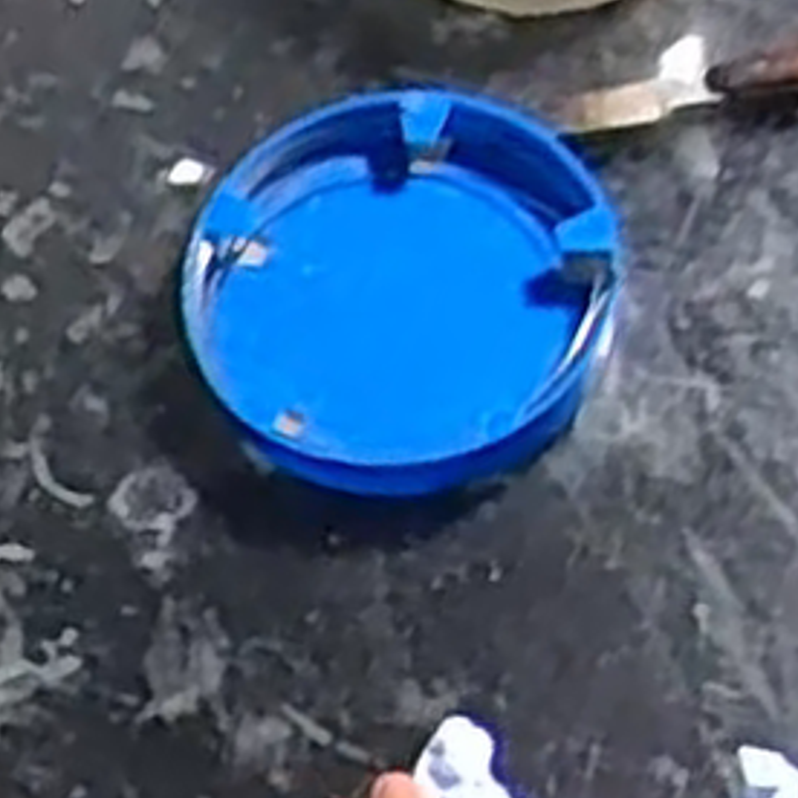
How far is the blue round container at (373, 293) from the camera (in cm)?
39.6
